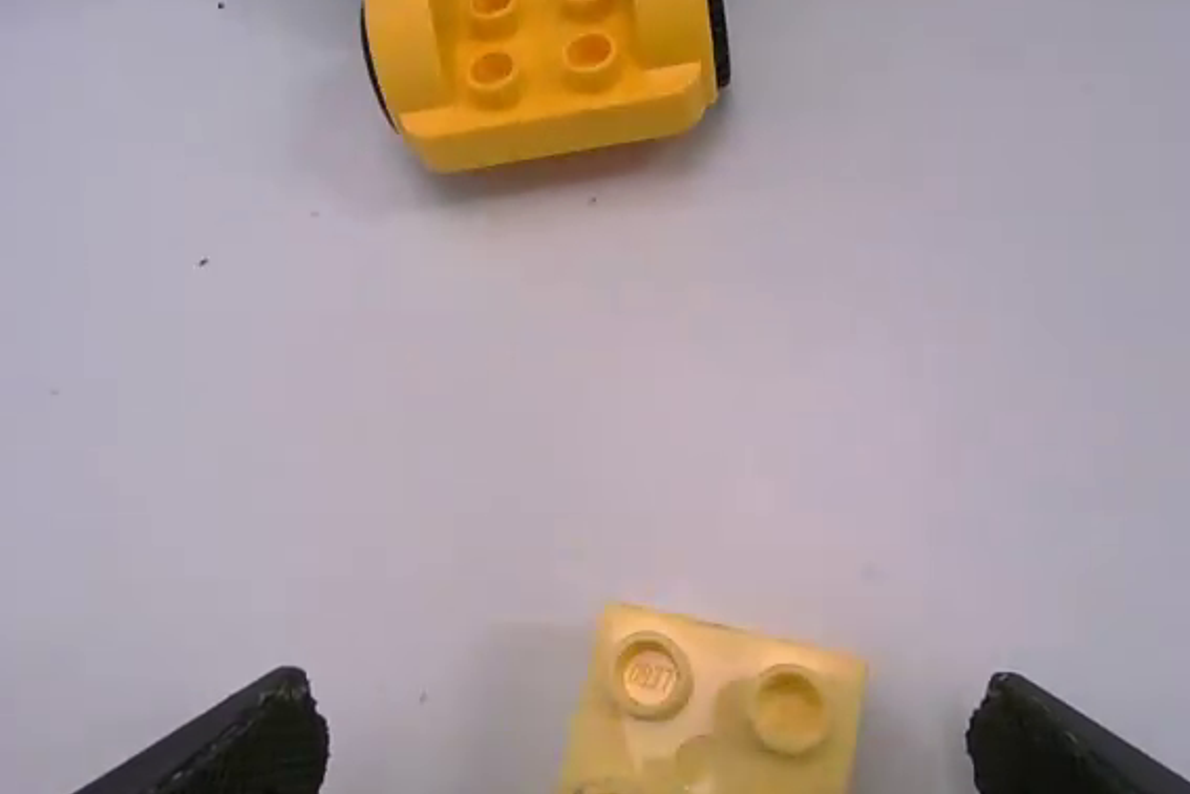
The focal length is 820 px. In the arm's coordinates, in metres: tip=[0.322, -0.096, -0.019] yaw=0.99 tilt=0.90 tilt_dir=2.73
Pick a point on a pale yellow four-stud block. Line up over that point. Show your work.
Pale yellow four-stud block: pixel (710, 769)
Where the gripper would land: (643, 717)
Gap right in the picture ≈ 0.007 m
Gap up in the picture ≈ -0.006 m
Picture right, in the arm's axes = (cos(yaw), sin(yaw)) = (cos(0.99), sin(0.99)) = (0.549, 0.836)
Picture up, in the arm's axes = (-sin(yaw), cos(yaw)) = (-0.836, 0.549)
Move = gap right × picture right + gap up × picture up = 0.007 × (0.549, 0.836) + (-0.006) × (-0.836, 0.549) = (0.009, 0.003) m
New position = tip + move = (0.322, -0.096) + (0.009, 0.003) = (0.331, -0.093) m
Length of the move = √(0.009² + 0.003²) = 0.009 m
Already lined up (within 0.02 m)? 0.009 < 0.02, so yes
